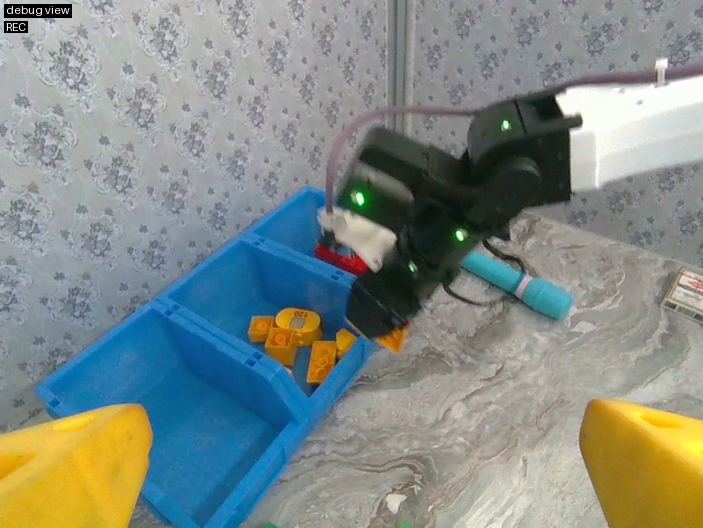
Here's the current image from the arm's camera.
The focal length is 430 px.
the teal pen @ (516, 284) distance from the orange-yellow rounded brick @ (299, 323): 32.4 cm
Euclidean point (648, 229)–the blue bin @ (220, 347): 76.6 cm
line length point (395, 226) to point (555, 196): 11.7 cm
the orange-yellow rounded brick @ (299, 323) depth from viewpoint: 59.3 cm
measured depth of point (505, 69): 78.2 cm
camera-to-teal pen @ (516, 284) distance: 64.0 cm
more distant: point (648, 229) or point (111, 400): Point (648, 229)
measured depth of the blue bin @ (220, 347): 46.8 cm
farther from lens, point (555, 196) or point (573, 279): Point (573, 279)
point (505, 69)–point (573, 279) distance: 39.9 cm
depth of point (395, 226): 34.3 cm
